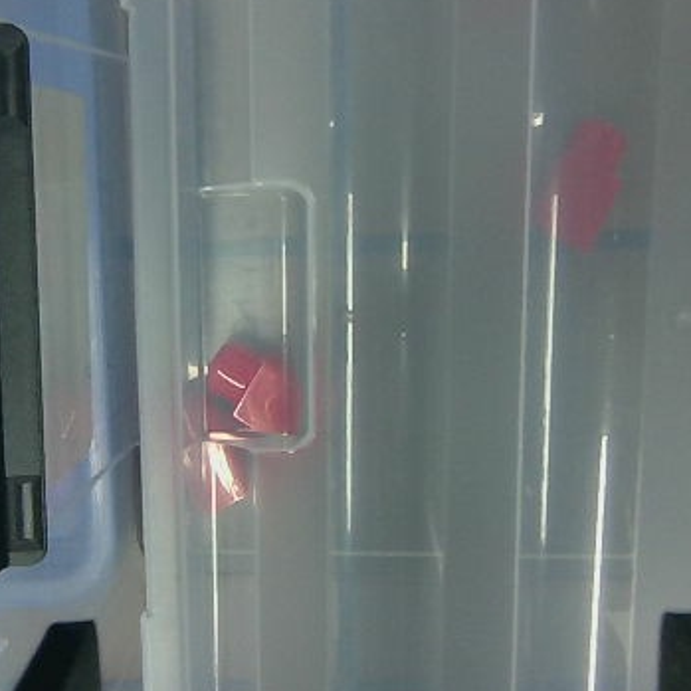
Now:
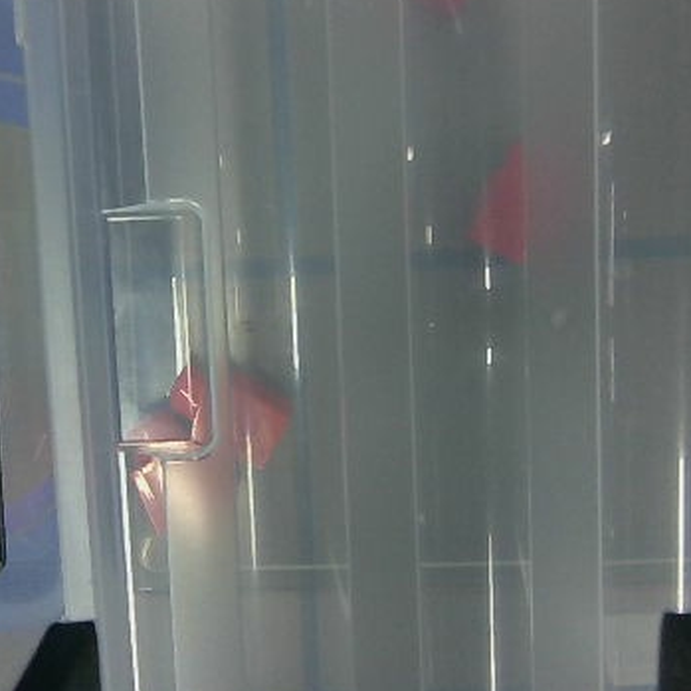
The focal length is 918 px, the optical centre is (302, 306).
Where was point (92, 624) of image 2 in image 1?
on the gripper
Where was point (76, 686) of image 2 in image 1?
on the gripper
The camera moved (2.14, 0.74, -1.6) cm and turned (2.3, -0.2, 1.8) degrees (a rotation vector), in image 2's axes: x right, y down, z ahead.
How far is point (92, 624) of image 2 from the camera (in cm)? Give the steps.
In image 1: it moves with the camera, so can't triangulate
Depth by eye ≈ 14.4 cm
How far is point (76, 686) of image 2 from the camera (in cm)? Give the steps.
In image 1: it moves with the camera, so can't triangulate
Depth by eye ≈ 13.2 cm
